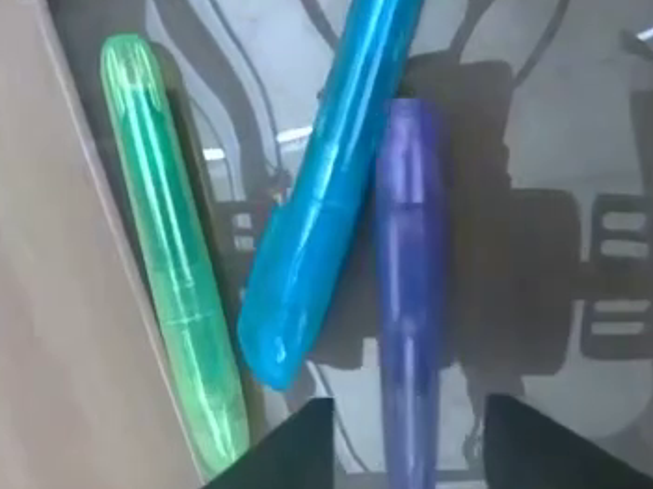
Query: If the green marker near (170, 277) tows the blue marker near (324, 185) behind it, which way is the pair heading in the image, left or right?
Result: left
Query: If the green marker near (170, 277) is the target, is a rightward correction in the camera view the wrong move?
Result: yes
